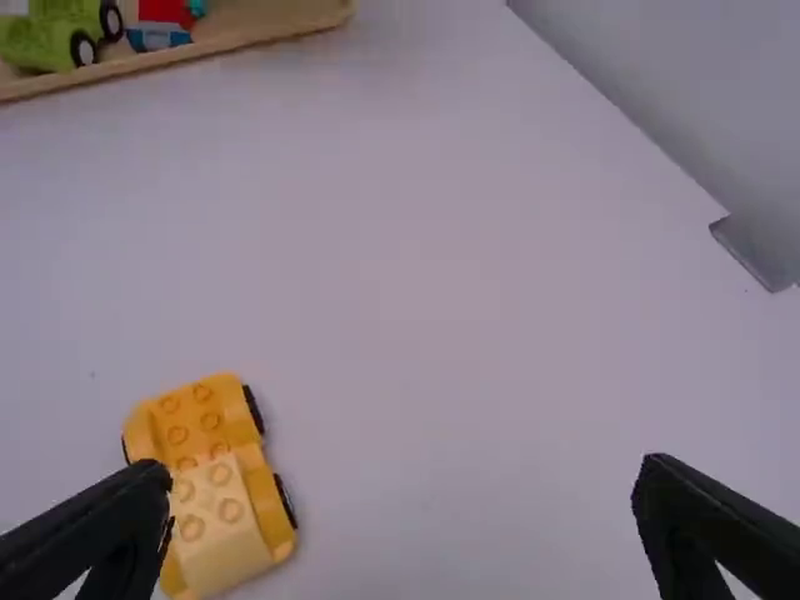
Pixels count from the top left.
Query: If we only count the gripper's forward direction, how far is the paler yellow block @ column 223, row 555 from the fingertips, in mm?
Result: 62 mm
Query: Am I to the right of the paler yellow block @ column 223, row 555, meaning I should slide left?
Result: yes
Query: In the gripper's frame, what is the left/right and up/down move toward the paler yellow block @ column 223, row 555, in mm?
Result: left: 73 mm, then down: 103 mm
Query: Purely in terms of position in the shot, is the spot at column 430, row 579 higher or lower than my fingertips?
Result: lower
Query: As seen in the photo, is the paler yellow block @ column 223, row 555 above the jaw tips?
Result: no
